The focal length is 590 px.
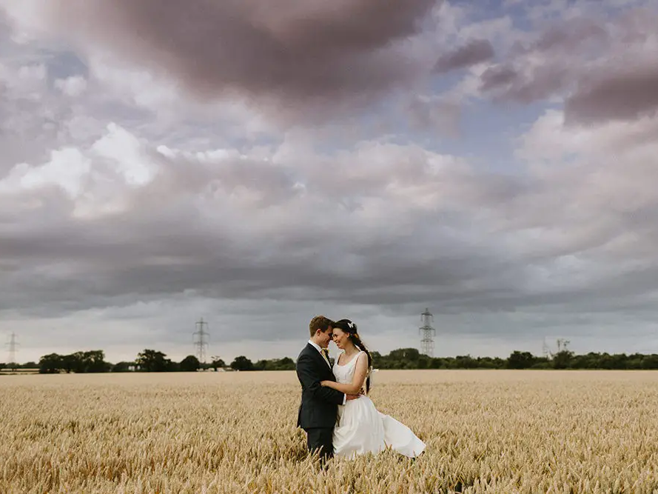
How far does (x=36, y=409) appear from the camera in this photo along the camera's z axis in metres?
16.5

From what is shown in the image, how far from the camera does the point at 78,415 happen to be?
14.5 m

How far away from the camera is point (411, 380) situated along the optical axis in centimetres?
3917

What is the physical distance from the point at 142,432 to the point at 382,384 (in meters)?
24.8

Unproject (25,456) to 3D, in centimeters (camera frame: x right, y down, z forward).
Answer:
(-394, 272, 773)

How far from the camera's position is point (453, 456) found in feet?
26.9

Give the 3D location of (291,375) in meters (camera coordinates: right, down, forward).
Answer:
(-3.19, 11.18, 51.16)

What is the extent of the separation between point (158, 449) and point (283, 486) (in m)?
3.56

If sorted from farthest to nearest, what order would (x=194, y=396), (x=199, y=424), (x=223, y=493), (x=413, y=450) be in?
(x=194, y=396), (x=199, y=424), (x=413, y=450), (x=223, y=493)

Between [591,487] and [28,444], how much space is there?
26.2 ft

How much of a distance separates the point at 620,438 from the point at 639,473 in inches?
138

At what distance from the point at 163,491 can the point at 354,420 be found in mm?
3163

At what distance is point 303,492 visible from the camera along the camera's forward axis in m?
5.39

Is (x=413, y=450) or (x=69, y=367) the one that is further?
(x=69, y=367)

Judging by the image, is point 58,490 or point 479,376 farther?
point 479,376

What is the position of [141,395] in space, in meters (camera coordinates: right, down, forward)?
(-7.52, 6.00, 23.86)

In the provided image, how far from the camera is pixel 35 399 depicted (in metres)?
21.1

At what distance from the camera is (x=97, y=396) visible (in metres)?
22.9

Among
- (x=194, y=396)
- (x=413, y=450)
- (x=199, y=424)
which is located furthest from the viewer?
(x=194, y=396)

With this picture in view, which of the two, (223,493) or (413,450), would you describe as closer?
(223,493)

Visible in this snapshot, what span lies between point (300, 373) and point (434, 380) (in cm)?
3313

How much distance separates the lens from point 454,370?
70.6 meters

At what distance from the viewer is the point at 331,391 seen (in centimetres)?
775
